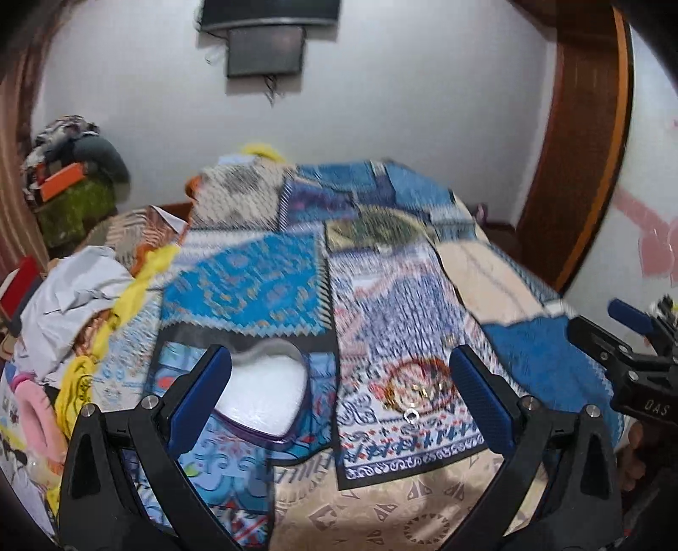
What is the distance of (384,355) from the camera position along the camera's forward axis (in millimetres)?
219

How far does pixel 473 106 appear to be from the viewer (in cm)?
130.1

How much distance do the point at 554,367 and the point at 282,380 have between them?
0.275m

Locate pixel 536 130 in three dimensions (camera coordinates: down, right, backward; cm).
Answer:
(-116.6, 160.7, -142.9)

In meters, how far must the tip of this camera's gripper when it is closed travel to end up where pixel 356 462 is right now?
0.091

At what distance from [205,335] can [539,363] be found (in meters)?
0.363

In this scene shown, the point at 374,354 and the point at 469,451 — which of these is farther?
the point at 374,354

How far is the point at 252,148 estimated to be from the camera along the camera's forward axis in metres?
1.287

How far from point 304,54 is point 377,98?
48.6 centimetres

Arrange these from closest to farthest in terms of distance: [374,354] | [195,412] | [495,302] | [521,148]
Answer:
1. [195,412]
2. [374,354]
3. [495,302]
4. [521,148]

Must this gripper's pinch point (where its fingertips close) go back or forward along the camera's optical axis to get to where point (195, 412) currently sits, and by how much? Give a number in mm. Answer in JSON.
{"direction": "back", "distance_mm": 59}

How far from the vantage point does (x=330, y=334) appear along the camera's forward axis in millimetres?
288

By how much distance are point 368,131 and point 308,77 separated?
0.476m

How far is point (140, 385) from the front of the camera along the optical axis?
209mm

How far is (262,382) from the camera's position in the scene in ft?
0.680

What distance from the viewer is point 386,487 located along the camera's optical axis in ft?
0.393

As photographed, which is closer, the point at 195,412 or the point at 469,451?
the point at 195,412

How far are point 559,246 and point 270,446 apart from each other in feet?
6.698

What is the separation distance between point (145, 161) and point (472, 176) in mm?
2212

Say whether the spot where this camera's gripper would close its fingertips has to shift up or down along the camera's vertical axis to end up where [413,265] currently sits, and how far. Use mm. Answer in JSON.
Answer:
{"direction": "up", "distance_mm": 44}

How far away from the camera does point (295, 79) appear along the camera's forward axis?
1.091 metres

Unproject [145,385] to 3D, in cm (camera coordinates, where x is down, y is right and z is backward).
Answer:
(11.9, -20.6, -20.1)

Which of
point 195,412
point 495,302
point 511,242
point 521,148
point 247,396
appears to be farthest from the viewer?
point 511,242

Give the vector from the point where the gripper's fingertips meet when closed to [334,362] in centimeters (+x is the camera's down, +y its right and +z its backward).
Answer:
(5.5, -0.5, -12.3)

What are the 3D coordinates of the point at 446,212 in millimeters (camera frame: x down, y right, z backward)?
(-175, 306, -686)

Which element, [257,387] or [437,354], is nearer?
[257,387]

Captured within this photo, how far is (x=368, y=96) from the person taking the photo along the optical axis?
47.93 inches
